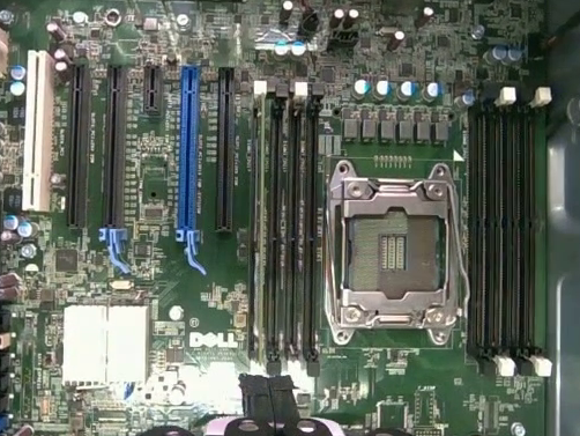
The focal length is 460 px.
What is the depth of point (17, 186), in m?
0.253
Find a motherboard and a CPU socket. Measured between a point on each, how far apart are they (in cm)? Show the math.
Motherboard: pixel (239, 186), depth ≈ 25.7 cm
CPU socket: pixel (393, 246), depth ≈ 25.6 cm
Offset in the image plane ≈ 9.3 cm
Depth offset = 25.7 - 25.6 = 0.1 cm
Straight-line distance = √(offset in the image plane² + depth offset²) = √(9.3² + 0.1²) = 9.3 cm
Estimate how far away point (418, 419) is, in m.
0.256
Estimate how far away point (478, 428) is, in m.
0.257
